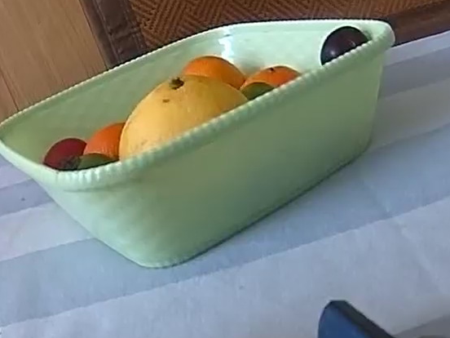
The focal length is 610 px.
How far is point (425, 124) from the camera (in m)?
0.278
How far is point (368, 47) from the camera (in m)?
0.240
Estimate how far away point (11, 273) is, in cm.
28.6
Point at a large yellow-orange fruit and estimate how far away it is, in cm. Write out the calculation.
Location: (179, 104)
Edge pixels: (122, 133), (224, 82)
Apparent size = √((224 − 122)² + (133 − 82)²) = 114 px
Actual size ≈ 4.7 cm
Depth = focal length × actual size ÷ apparent size = 610 × 4.7 ÷ 114 = 25.1 cm
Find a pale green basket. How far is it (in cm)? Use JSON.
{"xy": [175, 200], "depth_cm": 22.4}
